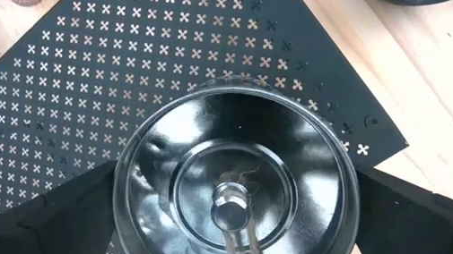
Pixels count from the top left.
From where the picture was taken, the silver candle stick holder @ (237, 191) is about 0.088 m away.
